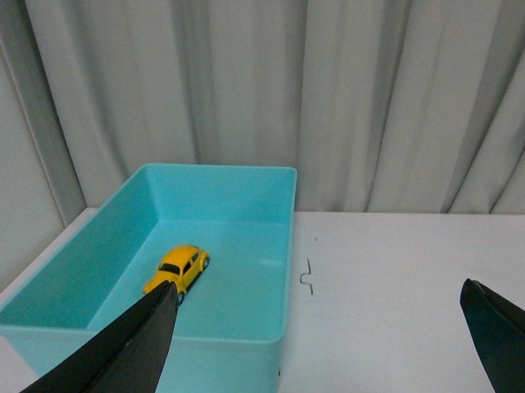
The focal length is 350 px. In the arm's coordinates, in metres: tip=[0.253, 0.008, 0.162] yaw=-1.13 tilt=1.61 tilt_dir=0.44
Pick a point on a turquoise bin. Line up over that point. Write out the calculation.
Turquoise bin: at (266, 258)
Spot straight below the gripper: below the picture
Error right in the picture ≈ -0.026 m
Error up in the picture ≈ 0.335 m
Picture right, in the arm's axes = (cos(yaw), sin(yaw)) = (cos(-1.13), sin(-1.13)) = (0.427, -0.904)
Picture up, in the arm's axes = (-sin(yaw), cos(yaw)) = (0.904, 0.427)
Move = error right * picture right + error up * picture up = -0.026 * (0.427, -0.904) + 0.335 * (0.904, 0.427) = (0.292, 0.167) m
New position = tip + move = (0.253, 0.008) + (0.292, 0.167) = (0.545, 0.175) m
Length of the move = sqrt(0.292^2 + 0.167^2) = 0.336 m
Lined up before moving (within 0.02 m)? 0.336 >= 0.02, so no
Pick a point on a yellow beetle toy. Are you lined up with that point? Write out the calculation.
Yellow beetle toy: at (178, 268)
Spot straight below the gripper: below the picture
Error right in the picture ≈ -0.127 m
Error up in the picture ≈ 0.257 m
Picture right, in the arm's axes = (cos(yaw), sin(yaw)) = (cos(-1.13), sin(-1.13)) = (0.427, -0.904)
Picture up, in the arm's axes = (-sin(yaw), cos(yaw)) = (0.904, 0.427)
Move = error right * picture right + error up * picture up = -0.127 * (0.427, -0.904) + 0.257 * (0.904, 0.427) = (0.178, 0.225) m
New position = tip + move = (0.253, 0.008) + (0.178, 0.225) = (0.431, 0.233) m
Length of the move = sqrt(0.178^2 + 0.225^2) = 0.287 m
Lined up (within 0.02 m)? 0.287 >= 0.02, so no
